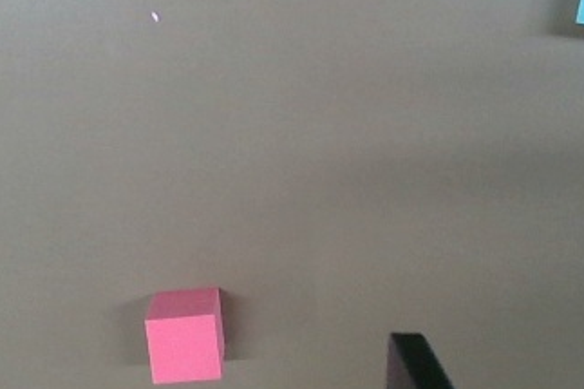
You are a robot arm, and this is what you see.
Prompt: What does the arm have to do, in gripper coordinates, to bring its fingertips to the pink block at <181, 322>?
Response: 0.028 metres left, 0.161 metres down and 0.419 metres forward.

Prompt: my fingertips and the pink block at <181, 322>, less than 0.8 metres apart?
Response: Yes.

